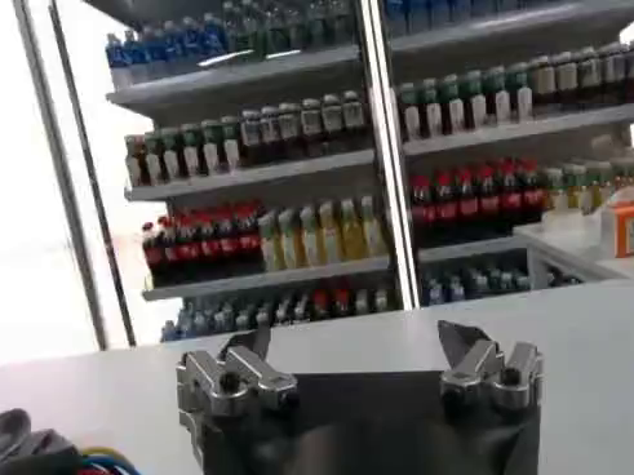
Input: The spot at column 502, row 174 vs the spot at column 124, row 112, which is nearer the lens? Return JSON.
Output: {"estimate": "spot at column 502, row 174"}
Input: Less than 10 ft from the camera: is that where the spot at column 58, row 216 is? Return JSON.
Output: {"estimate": true}
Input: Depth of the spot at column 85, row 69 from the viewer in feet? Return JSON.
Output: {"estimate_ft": 7.0}
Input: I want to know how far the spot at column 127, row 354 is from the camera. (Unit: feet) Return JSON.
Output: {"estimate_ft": 2.4}
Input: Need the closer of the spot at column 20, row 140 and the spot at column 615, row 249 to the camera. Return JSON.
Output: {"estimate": "spot at column 615, row 249"}
